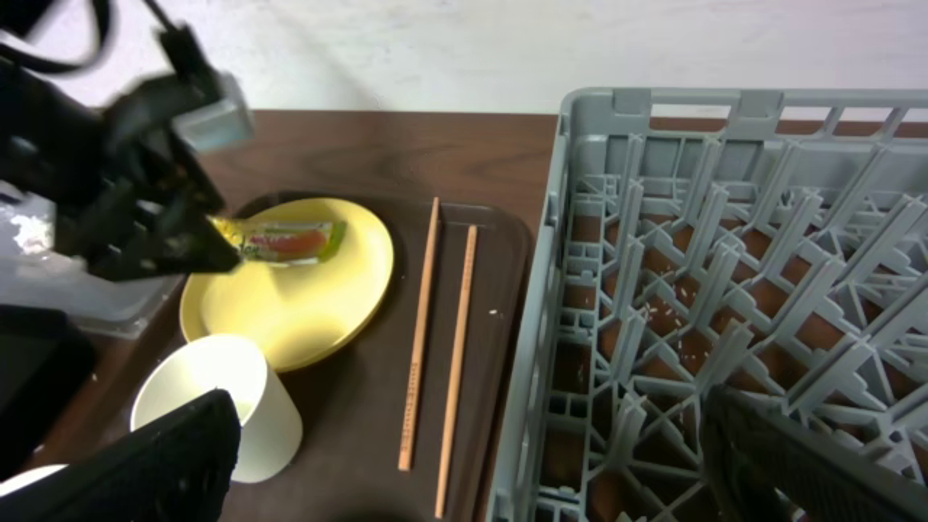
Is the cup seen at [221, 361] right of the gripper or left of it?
Left
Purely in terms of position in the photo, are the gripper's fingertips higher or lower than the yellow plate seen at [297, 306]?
Lower
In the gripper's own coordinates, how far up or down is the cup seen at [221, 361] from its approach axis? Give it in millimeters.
106 millimeters down
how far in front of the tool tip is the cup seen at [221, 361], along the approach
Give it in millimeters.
Approximately 162 millimeters
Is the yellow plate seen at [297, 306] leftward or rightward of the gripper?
Left
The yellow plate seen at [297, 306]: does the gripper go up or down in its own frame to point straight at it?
Down
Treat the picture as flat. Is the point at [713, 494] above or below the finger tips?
Below
